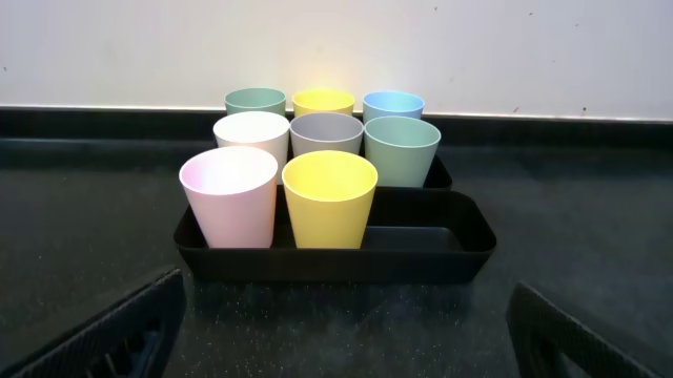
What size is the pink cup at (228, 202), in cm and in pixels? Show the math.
Real size ≈ 8.2 cm
Edges: (228, 147), (228, 247)
Size in pixels = 247 - 147 = 100 px
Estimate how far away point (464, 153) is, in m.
0.481
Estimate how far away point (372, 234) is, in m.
0.336
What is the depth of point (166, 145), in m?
0.486
